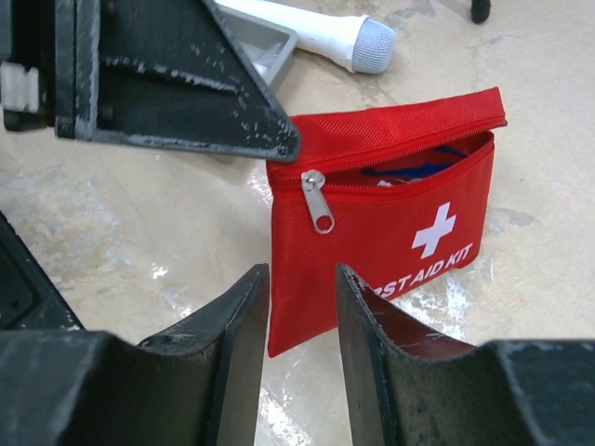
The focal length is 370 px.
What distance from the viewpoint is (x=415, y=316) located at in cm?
29.2

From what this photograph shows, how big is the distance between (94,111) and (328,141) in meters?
0.093

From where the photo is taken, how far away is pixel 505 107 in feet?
1.117

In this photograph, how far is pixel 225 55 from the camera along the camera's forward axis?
12.8cm

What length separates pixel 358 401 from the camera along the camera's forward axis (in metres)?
0.088

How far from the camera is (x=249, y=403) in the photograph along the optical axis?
9.7 cm

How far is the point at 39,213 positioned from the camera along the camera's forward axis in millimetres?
342

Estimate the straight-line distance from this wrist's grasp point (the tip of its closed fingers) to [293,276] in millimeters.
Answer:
24

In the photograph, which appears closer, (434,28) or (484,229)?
(484,229)

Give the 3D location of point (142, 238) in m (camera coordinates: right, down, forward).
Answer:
(-0.146, 0.009, 0.327)

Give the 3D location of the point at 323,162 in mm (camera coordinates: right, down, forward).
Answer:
(8, -29, 160)

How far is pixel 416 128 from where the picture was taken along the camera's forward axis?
0.188 m

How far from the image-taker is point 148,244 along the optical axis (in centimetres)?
32.5

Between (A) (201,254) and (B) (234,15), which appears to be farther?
(B) (234,15)

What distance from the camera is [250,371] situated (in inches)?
3.86

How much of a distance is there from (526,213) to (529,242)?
0.026 meters

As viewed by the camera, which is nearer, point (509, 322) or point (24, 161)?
point (509, 322)

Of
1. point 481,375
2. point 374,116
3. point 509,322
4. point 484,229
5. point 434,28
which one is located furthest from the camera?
point 434,28

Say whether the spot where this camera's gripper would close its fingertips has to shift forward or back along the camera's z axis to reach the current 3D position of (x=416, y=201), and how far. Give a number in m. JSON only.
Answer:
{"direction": "forward", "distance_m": 0.039}

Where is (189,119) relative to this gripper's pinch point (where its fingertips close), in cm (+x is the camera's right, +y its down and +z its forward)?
(-3.9, -5.6, -2.2)

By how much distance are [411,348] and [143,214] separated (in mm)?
319

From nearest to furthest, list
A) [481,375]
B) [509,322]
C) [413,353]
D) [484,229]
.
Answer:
[481,375] < [413,353] < [509,322] < [484,229]

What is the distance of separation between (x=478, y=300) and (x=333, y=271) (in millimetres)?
170

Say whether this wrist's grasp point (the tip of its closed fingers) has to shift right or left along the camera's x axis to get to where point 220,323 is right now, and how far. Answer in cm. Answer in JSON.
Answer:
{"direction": "left", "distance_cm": 1.8}

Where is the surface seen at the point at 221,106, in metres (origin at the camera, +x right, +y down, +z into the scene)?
(-0.030, -0.044, 0.132)

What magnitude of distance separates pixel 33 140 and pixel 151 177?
137 mm

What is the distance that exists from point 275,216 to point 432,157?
0.107 meters
